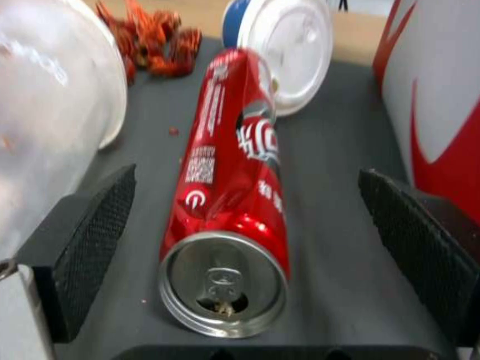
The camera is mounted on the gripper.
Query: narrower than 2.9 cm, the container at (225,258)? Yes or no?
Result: no
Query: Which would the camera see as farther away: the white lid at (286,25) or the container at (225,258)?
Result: white lid
